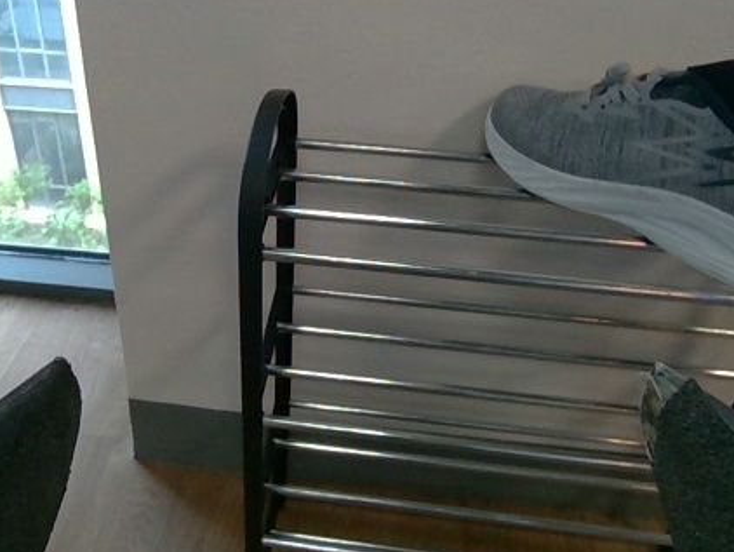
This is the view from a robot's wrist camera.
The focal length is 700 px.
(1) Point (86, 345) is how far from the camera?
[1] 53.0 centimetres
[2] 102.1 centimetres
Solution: [2]
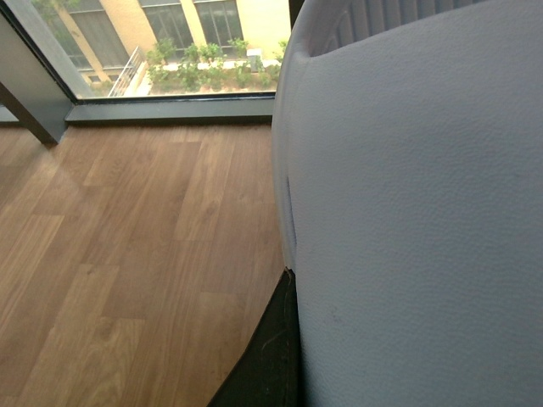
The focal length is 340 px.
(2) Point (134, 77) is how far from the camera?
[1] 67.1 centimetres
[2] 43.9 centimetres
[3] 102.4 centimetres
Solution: [3]
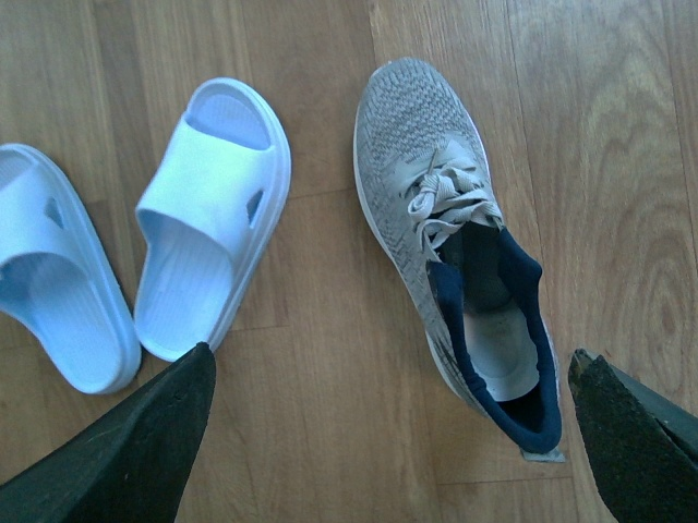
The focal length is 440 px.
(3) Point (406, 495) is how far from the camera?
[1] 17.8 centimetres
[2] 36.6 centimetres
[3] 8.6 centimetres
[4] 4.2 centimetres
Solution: [2]
